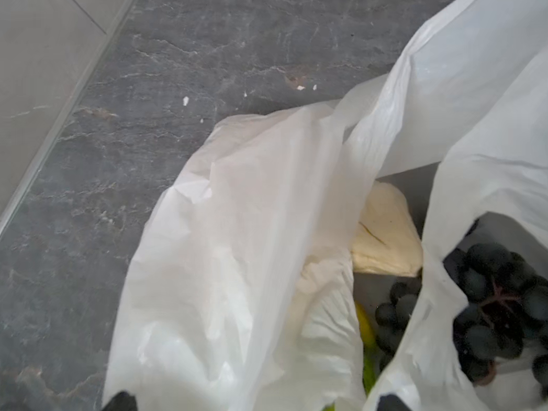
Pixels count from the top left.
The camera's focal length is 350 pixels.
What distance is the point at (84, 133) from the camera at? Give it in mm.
423 mm
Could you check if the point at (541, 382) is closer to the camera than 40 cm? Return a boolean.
true
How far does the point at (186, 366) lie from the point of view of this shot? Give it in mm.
185 mm
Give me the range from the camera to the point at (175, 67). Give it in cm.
40.7 cm
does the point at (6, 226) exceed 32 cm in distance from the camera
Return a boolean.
true
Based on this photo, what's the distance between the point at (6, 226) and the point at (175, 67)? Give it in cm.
28.1 cm
